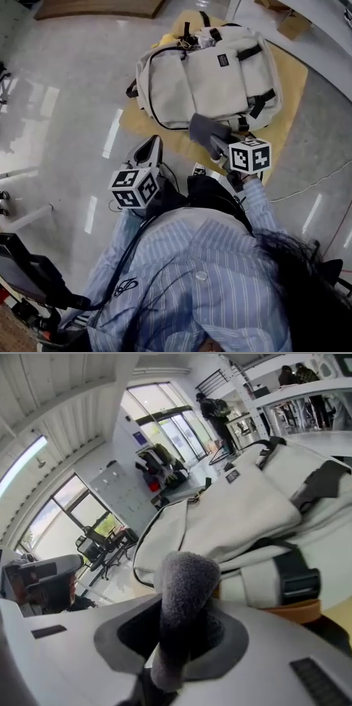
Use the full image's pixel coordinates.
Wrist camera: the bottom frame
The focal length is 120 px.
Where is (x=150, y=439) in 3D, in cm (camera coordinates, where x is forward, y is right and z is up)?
(321.8, -83.4, 292.1)

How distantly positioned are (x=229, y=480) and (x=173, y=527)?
0.527 ft

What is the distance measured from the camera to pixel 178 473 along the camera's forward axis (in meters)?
3.29

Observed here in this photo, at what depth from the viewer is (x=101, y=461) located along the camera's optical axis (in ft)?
8.45

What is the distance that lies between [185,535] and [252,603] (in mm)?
166

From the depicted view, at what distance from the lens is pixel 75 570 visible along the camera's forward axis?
5.91 inches

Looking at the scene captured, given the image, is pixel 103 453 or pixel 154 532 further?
pixel 103 453

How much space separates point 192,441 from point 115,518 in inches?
177.04

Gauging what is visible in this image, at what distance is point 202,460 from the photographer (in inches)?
165.98

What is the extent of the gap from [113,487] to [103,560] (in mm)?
1755

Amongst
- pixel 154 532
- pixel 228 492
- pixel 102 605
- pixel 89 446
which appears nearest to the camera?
pixel 228 492

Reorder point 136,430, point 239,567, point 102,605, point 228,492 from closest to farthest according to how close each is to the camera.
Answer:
point 239,567 → point 228,492 → point 102,605 → point 136,430

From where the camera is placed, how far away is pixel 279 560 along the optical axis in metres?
0.08

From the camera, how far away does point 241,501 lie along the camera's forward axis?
157 millimetres

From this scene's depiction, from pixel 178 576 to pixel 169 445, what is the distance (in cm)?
506.5

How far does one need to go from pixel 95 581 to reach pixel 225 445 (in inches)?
214.94

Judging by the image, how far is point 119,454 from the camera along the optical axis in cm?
279.6

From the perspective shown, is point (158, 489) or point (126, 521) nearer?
point (126, 521)

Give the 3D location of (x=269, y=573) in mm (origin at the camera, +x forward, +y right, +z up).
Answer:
(82, 83, -37)

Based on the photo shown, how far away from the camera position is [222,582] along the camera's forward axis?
0.12 m

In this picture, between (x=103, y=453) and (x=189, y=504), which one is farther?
(x=103, y=453)

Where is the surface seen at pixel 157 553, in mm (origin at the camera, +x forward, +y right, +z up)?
(231, -38, -49)

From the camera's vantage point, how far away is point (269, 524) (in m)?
0.09
